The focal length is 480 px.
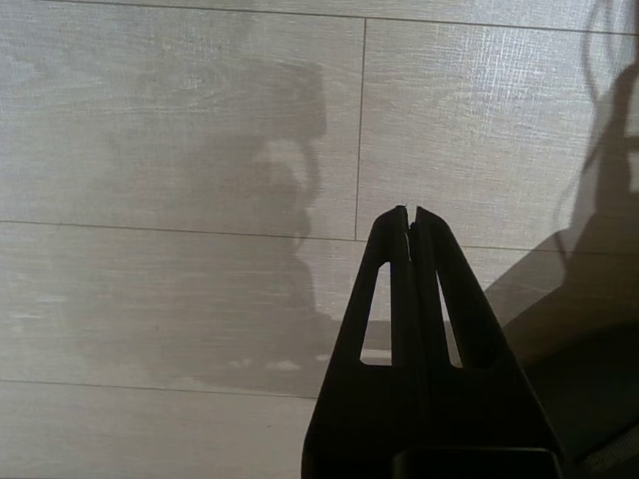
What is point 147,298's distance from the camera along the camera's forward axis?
1.678 feet

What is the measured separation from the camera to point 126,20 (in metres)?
0.404

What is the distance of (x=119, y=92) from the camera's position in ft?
1.405

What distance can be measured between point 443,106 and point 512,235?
0.460 feet

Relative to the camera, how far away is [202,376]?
1.782 feet

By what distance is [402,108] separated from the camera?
40.5 cm

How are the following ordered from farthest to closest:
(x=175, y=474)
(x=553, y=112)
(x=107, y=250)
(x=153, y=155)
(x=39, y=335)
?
(x=175, y=474), (x=39, y=335), (x=107, y=250), (x=153, y=155), (x=553, y=112)

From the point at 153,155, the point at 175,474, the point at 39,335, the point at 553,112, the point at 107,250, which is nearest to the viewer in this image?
the point at 553,112

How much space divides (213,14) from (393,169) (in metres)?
0.195

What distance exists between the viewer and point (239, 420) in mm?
562

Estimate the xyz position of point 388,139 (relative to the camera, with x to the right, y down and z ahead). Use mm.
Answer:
(61, -89, 417)

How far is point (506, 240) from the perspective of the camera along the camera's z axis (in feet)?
1.449

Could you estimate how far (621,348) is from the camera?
1.432 feet

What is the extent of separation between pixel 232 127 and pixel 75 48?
141 millimetres

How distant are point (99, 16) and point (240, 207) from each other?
19.1cm

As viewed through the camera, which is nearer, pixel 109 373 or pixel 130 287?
pixel 130 287

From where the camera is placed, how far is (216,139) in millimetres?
435

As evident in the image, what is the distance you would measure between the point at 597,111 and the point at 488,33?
0.384ft

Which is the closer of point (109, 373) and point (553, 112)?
point (553, 112)

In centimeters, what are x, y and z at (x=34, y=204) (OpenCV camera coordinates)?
(-27.0, -3.4, 48.2)

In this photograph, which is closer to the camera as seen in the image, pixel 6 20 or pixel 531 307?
pixel 6 20

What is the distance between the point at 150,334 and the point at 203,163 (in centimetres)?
20.6

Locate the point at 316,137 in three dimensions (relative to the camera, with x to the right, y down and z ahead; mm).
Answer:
(-1, -90, 423)
